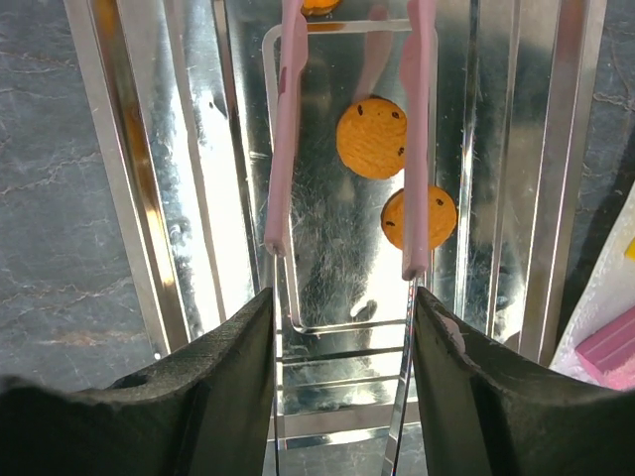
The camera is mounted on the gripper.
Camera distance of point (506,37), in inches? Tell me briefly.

Point (506,37) sits 8.6 in from the camera.

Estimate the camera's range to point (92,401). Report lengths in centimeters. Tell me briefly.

Looking through the camera, point (92,401) is about 4.4 cm away.

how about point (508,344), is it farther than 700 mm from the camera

nope

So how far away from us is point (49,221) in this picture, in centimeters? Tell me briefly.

From where the picture was taken, point (49,221) is about 24.4 cm away.

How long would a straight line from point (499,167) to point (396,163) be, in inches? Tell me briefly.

Point (499,167) and point (396,163) are 2.5 in apart.

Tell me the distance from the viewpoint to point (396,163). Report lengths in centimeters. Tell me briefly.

The camera sees point (396,163) at a depth of 23.4 cm.

